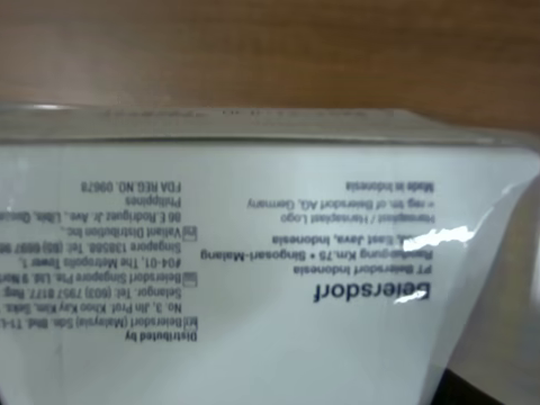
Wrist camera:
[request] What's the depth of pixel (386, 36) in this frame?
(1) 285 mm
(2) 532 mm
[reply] (1) 285 mm
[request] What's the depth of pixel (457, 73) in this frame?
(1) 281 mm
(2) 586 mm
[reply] (1) 281 mm
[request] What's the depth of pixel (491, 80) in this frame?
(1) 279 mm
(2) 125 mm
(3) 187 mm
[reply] (1) 279 mm
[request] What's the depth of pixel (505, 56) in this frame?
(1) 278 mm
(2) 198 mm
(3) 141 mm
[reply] (1) 278 mm
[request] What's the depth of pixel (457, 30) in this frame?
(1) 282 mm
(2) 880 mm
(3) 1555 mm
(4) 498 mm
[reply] (1) 282 mm
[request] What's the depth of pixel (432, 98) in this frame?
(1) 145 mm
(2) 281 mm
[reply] (2) 281 mm
